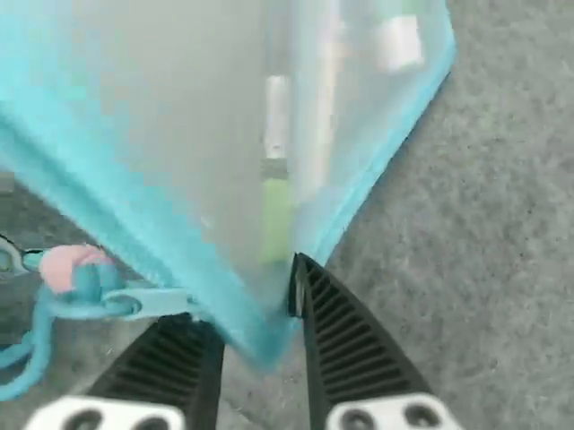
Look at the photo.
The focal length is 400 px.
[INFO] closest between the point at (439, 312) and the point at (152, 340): the point at (152, 340)
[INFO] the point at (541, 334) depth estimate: 21.4 centimetres
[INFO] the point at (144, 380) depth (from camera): 8.1 centimetres
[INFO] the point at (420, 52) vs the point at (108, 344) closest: the point at (108, 344)
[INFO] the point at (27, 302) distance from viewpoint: 17.0 centimetres
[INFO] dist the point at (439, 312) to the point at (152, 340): 15.6 centimetres
